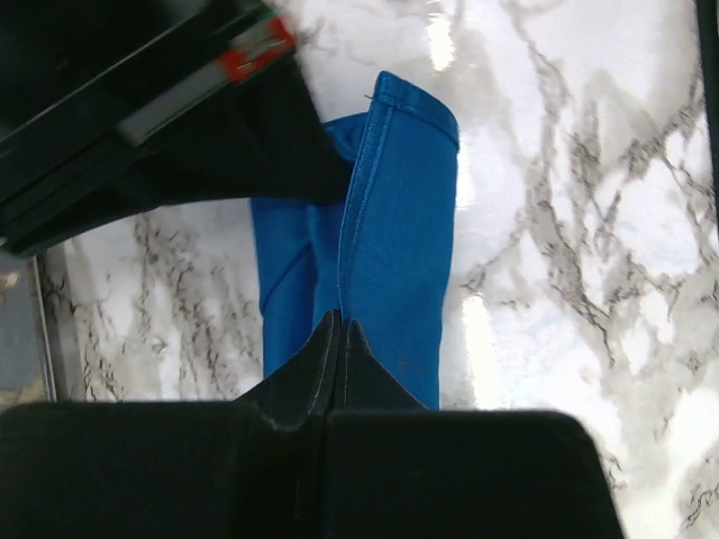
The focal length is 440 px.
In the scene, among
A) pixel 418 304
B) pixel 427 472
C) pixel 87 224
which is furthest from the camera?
pixel 418 304

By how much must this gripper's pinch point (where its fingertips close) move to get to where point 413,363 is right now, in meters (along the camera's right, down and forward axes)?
(0.026, 0.016, 0.021)

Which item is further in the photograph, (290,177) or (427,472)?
(290,177)

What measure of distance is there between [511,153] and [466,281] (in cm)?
6.4

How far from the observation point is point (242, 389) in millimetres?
206

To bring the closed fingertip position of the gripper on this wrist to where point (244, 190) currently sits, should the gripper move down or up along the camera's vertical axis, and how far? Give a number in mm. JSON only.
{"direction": "up", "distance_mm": 50}

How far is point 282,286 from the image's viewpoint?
0.19 metres

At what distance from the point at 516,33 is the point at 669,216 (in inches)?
4.54

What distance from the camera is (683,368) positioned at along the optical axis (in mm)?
215

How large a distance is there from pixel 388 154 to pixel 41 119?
95mm

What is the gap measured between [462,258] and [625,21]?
0.453ft

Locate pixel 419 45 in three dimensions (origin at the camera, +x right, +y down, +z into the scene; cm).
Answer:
(2.7, -10.7, 20.4)

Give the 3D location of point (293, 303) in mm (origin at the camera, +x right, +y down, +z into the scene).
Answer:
(-30, 13, 193)

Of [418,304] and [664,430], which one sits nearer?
[418,304]

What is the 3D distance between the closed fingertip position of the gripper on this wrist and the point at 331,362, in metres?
0.05

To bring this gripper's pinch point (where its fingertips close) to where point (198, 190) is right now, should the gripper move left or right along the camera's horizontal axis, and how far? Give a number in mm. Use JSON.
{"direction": "left", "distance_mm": 49}

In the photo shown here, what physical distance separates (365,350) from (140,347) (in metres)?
0.14

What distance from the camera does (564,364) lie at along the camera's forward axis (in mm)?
212

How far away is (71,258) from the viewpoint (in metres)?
0.20

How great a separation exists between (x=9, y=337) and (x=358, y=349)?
179 millimetres

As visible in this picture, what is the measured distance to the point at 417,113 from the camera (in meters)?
0.15

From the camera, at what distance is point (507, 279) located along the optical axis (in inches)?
8.25

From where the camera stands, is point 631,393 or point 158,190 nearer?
point 158,190

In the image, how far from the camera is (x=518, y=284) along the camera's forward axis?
210 millimetres

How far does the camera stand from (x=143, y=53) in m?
0.10

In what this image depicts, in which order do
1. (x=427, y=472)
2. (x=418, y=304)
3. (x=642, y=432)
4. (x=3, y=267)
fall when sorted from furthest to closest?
(x=642, y=432) > (x=3, y=267) > (x=418, y=304) > (x=427, y=472)

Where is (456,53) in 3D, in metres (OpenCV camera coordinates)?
(0.044, -0.104, 0.205)
